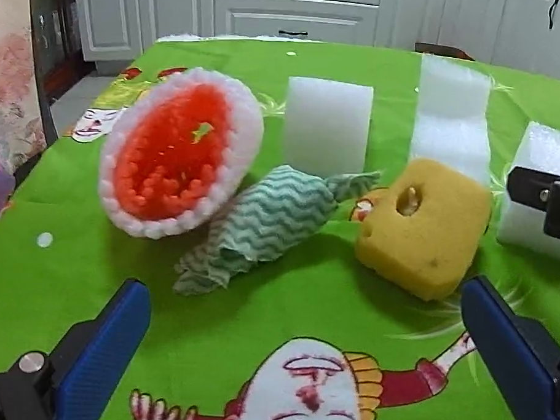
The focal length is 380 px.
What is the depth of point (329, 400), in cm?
13.1
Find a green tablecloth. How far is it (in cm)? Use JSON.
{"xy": [50, 281], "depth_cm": 15.9}
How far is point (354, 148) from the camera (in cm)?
22.4
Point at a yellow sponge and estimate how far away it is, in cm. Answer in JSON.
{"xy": [422, 230], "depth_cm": 16.5}
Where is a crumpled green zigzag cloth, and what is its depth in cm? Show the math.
Pixel: (271, 219)
Edge pixels: (173, 286), (329, 176)
Apparent size = √((329 - 173)² + (286 - 176)²) = 191 px
Real size ≈ 9.1 cm
Depth = focal length · real size / apparent size = 380 · 9.1 / 191 = 18.1 cm
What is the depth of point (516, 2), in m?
1.330
